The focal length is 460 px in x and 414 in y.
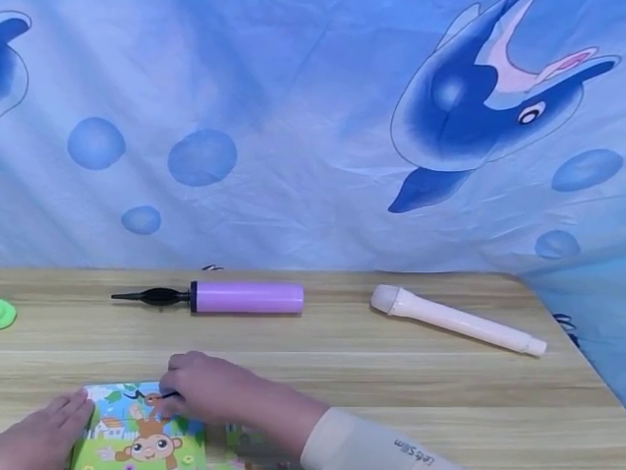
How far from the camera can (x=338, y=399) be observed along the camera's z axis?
1.912ft

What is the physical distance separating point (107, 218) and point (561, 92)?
57.5 cm

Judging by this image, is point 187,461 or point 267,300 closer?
point 187,461

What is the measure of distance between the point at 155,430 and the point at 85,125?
16.12 inches

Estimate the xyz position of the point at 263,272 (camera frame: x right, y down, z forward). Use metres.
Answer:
(-0.083, 0.070, 0.769)

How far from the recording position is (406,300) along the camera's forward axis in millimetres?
702

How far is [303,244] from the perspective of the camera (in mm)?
732

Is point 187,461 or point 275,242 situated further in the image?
point 275,242

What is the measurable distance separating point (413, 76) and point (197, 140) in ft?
0.82

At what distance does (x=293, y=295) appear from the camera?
665 mm

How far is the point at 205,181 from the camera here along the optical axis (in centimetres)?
61.4

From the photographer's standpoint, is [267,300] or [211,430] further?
[267,300]

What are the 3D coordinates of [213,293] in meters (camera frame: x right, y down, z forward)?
(-0.142, 0.093, 0.640)

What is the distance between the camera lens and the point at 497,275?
86.0 cm

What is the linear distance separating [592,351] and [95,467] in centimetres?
68.6

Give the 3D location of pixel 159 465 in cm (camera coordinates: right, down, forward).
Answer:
(-16.4, 28.0, 45.3)

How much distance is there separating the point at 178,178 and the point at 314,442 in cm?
39.9

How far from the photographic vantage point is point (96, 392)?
0.50m

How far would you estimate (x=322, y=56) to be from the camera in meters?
0.48

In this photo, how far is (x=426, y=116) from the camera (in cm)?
56.8

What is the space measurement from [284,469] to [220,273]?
14.37 inches
